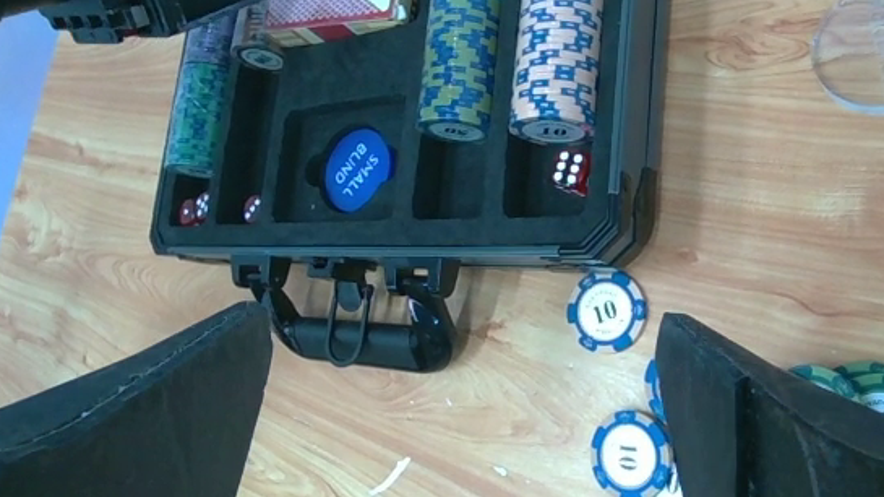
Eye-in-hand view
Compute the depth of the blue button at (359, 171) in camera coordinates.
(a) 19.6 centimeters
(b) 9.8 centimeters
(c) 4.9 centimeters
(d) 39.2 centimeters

(d) 39.2 centimeters

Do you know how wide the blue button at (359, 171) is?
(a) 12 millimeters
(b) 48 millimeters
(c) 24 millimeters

(b) 48 millimeters

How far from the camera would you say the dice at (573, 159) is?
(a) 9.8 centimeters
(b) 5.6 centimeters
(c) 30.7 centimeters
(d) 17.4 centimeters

(c) 30.7 centimeters

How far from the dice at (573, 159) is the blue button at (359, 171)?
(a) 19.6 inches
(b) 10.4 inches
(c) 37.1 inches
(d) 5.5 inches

(d) 5.5 inches

